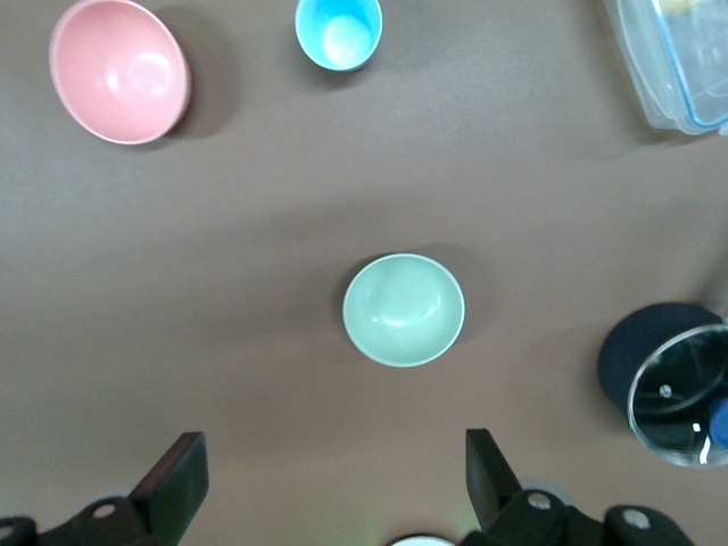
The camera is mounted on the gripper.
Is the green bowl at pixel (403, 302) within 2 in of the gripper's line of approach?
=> no
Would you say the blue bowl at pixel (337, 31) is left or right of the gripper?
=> left
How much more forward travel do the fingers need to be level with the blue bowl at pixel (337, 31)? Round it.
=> 33 cm
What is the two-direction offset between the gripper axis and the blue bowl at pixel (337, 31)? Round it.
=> left by 2 cm; up by 28 cm
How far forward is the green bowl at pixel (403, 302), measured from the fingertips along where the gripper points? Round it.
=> 38 cm
